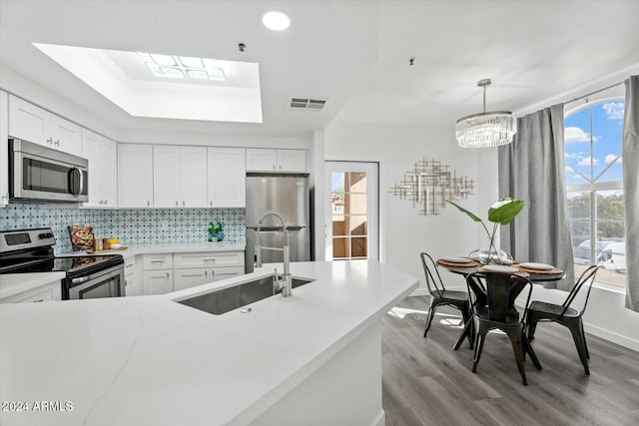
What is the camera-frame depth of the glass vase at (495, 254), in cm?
309.2
